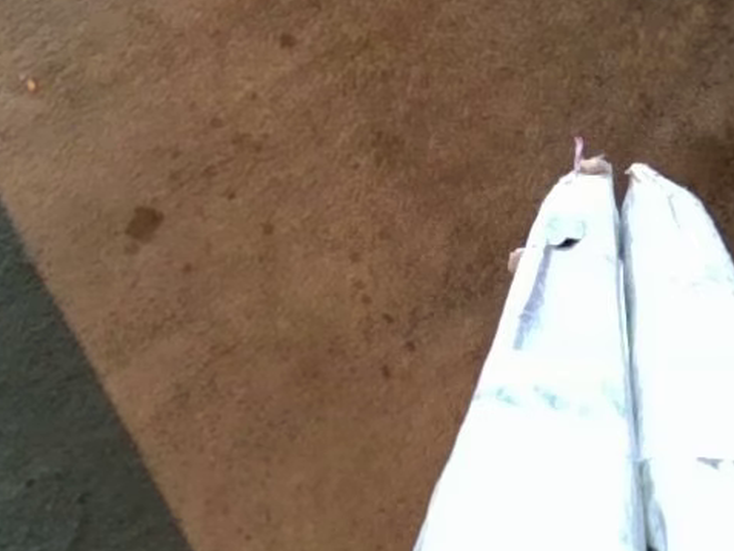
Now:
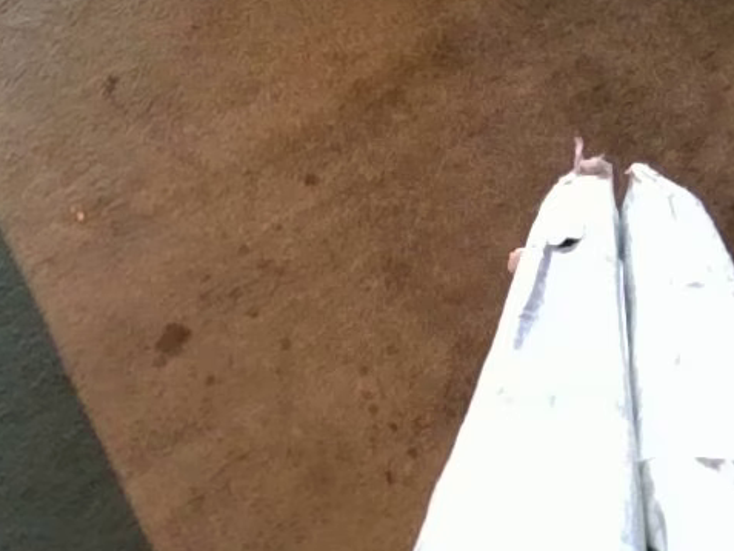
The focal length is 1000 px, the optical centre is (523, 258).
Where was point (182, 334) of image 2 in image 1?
[153, 218]
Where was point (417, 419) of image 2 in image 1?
[414, 310]
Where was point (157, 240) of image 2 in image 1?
[119, 112]
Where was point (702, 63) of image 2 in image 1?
out of view
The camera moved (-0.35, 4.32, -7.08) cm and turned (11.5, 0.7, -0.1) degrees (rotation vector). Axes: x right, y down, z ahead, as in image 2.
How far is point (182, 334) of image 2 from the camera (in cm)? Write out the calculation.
Match in image 1: (153, 218)
Lens distortion: small
Without the rotation = (153, 218) rotated by (-11.5, -0.7, 0.1) degrees = (134, 420)
Disparity in y = 420 - 334 = 86 px
Pixels from centre = 420 - 258 = 162 px
Depth = (focal length × move down - pixels from centre × move ahead) / disparity = (1000 × 4.32 - 162 × (-7.08)) / 86 = (4320 - (-1146.96)) / 86 = 5466.96 / 86 = 63.6 cm
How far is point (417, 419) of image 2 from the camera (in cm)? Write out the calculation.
Match in image 1: (414, 310)
Lens distortion: small
Without the rotation = (414, 310) rotated by (-11.5, -0.7, 0.1) degrees = (398, 516)
Disparity in y = 516 - 419 = 97 px
Pixels from centre = 516 - 258 = 258 px
Depth = (focal length × move down - pixels from centre × move ahead) / disparity = (1000 × 4.32 - 258 × (-7.08)) / 97 = (4320 - (-1826.64)) / 97 = 6146.64 / 97 = 63.4 cm
